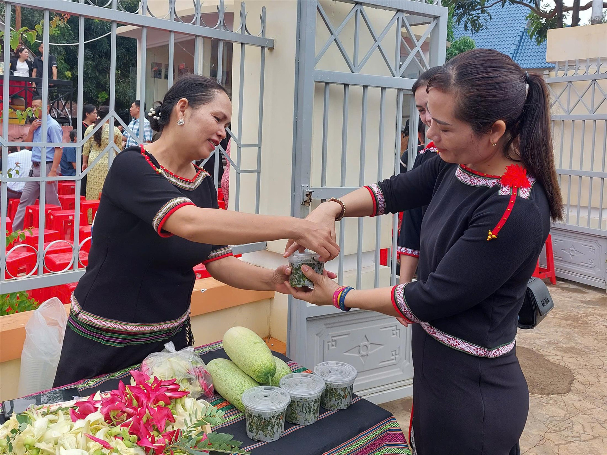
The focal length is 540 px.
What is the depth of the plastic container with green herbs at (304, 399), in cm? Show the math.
Edge pixels: (302, 372), (302, 425)
Physical span ~ 15.6 cm
Span in the image = 425 - 372 = 53 px
Distance = focal length * physical span / span in the image = 540 * 15.6 / 53 = 158.9 cm
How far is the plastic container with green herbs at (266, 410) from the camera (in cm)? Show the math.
Edge pixels: (265, 385), (266, 441)
Physical span ~ 15.7 cm
Span in the image = sqrt((266 - 265)**2 + (441 - 385)**2) = 56 px
Distance = focal length * physical span / span in the image = 540 * 15.7 / 56 = 151.4 cm
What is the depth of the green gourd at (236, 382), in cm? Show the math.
Edge pixels: (211, 360), (244, 411)
Physical span ~ 19.5 cm
Span in the image = sqrt((244 - 211)**2 + (411 - 360)**2) = 61 px
Distance = focal length * physical span / span in the image = 540 * 19.5 / 61 = 172.6 cm
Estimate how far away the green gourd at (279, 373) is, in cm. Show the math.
Edge pixels: (280, 358), (276, 386)
Physical span ~ 9.4 cm
Span in the image = sqrt((280 - 276)**2 + (386 - 358)**2) = 28 px
Distance = focal length * physical span / span in the image = 540 * 9.4 / 28 = 181.3 cm
